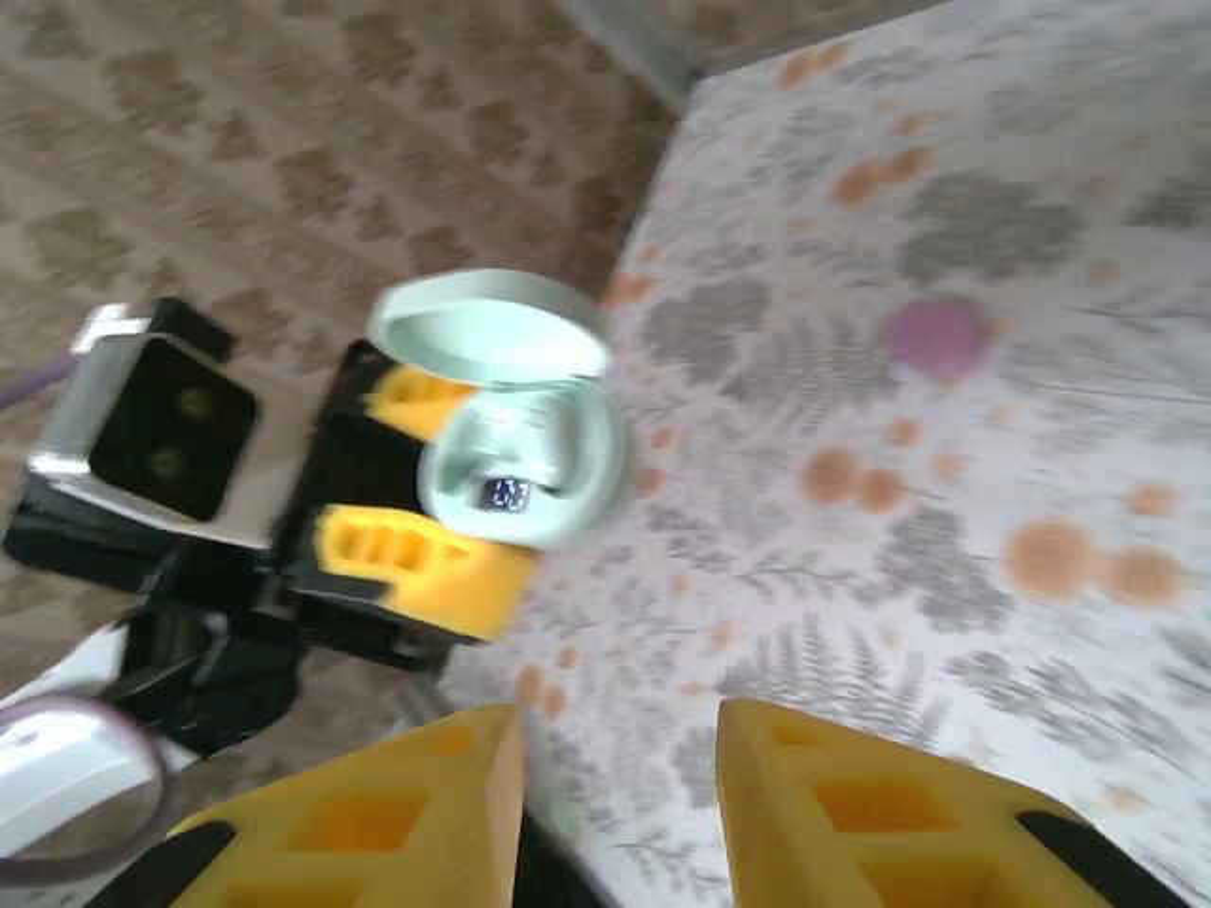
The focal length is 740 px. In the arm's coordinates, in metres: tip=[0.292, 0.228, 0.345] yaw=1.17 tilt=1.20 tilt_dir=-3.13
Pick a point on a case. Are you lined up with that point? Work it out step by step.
Case: pixel (530, 464)
Where the gripper would land if lowered vertically: right of the picture
Error right in the picture ≈ -0.049 m
Error up in the picture ≈ 0.073 m
Picture right, in the arm's axes = (cos(yaw), sin(yaw)) = (cos(1.17), sin(1.17)) = (0.390, 0.921)
Picture up, in the arm's axes = (-sin(yaw), cos(yaw)) = (-0.921, 0.390)
Move = error right × picture right + error up × picture up = -0.049 × (0.390, 0.921) + 0.073 × (-0.921, 0.390) = (-0.086, -0.017) m
Goal = tip + move = (0.292, 0.228) + (-0.086, -0.017) = (0.206, 0.211) m
Distance to move = √((-0.086)² + (-0.017)²) = 0.088 m
Lined up (within 0.02 m)? 0.088 ≥ 0.02, so no
